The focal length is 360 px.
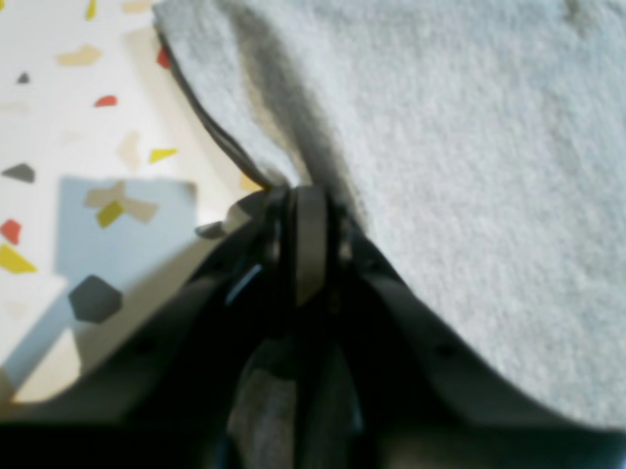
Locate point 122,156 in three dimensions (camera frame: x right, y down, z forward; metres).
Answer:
(-0.062, -0.025, 0.113)

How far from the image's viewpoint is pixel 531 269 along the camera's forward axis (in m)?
0.122

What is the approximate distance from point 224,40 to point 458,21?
0.291ft

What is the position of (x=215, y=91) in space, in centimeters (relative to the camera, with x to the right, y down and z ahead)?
(-3.3, -4.8, 11.8)

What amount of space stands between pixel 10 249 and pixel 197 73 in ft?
0.259

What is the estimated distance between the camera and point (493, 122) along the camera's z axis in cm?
13.2

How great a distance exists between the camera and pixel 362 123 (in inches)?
4.88

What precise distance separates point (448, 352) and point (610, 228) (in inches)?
4.25

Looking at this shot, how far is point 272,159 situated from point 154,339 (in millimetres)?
68

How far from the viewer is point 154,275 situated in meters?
0.106

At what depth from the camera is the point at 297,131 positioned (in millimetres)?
118

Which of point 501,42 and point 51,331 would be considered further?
point 501,42

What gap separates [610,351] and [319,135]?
0.124 metres

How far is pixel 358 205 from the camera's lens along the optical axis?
113 millimetres

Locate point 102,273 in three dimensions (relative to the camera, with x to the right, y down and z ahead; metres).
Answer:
(-0.062, 0.011, 0.102)

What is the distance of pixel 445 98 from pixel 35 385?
159 millimetres

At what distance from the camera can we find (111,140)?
114 mm

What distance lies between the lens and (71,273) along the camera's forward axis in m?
0.101

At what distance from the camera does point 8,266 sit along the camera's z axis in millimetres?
99

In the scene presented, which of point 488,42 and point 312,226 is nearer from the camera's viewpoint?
point 312,226
